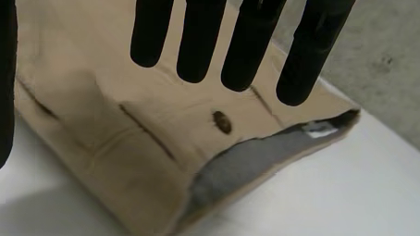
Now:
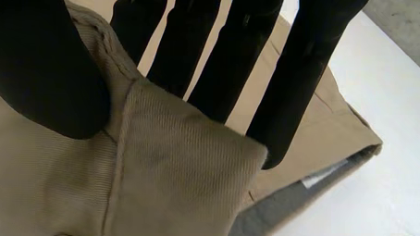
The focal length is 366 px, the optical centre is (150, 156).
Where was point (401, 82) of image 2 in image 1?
[389, 149]
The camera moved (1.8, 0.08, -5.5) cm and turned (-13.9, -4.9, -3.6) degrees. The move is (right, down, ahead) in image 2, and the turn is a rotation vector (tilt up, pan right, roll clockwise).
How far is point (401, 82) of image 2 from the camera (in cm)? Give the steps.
Match in image 1: (389, 149)
Lens distortion: small
Without the rotation = (389, 149) rotated by (13.9, 4.9, 3.6) degrees = (448, 72)
Disparity in x = 448 − 401 = 47 px
Pixels from centre = 448 − 150 = 298 px
Depth = (focal length × move right − pixels from centre × move ahead) / disparity = (366 × 1.8 − 298 × (-5.5)) / 47 = (658.8 − (-1639)) / 47 = 2297.8 / 47 = 48.9 cm
